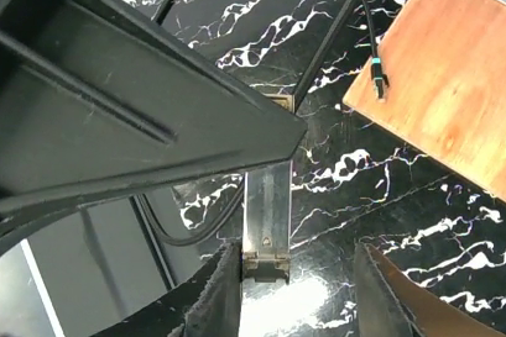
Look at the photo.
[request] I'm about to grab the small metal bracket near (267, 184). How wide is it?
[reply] 1.3 centimetres
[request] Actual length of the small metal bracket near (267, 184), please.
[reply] 3.3 centimetres
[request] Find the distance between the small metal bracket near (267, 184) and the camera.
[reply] 14.1 centimetres
